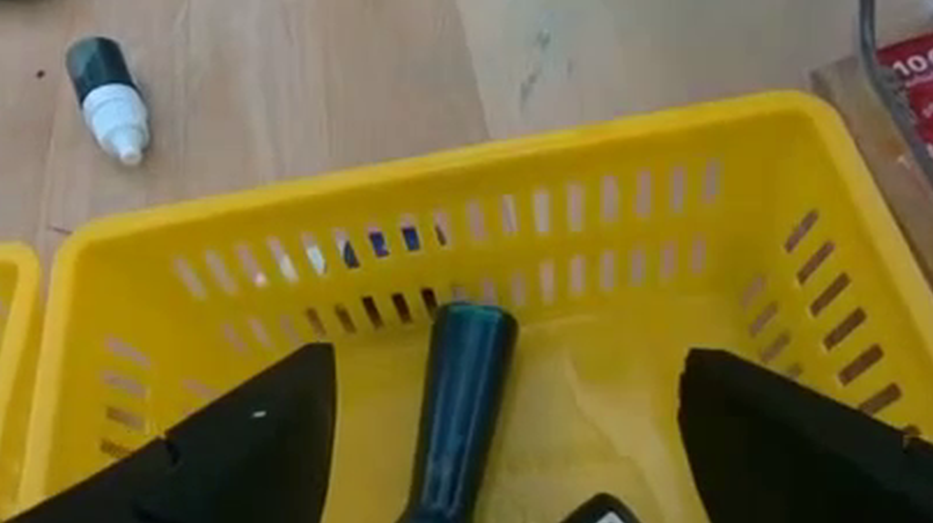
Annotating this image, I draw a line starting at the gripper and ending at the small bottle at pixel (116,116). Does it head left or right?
Left

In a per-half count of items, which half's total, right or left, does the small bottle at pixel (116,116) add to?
Left

